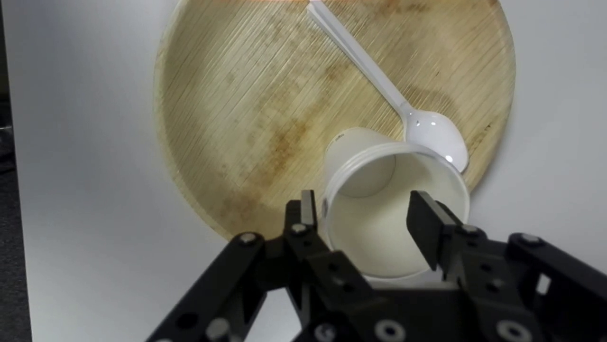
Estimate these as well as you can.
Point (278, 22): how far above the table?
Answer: 0.030 m
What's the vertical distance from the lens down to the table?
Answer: 0.281 m
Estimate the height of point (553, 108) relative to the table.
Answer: 0.000 m
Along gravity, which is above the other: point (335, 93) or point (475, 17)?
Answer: point (475, 17)
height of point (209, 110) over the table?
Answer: 0.034 m
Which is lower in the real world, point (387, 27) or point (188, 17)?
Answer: point (387, 27)
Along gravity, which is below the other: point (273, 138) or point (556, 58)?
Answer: point (556, 58)
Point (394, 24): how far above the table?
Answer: 0.026 m
